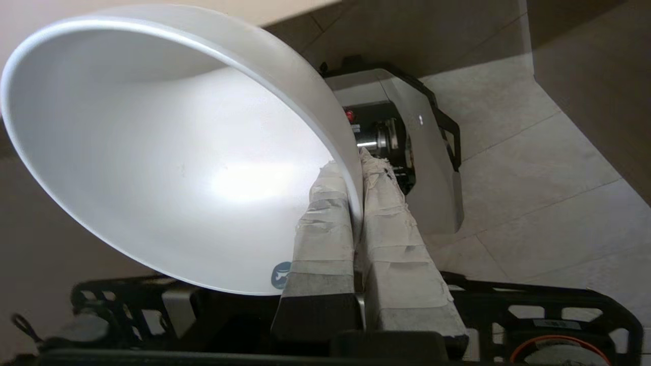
Between point (593,270) and point (605,70), the one lying at greater depth is point (593,270).
Between point (402,85) and point (612,123), the one lying at greater depth is point (402,85).
Between point (508,101) and point (628,266), the one lying at greater depth is point (628,266).
Point (408,166) lies at roughly 1062 mm from the camera.
Going straight from point (402,85) to point (408,166) covers 281 mm.
From point (605,70) to point (508,101) it is 570 mm.
A string stretched from point (612,123) to point (628,266) would measure 1122 mm.
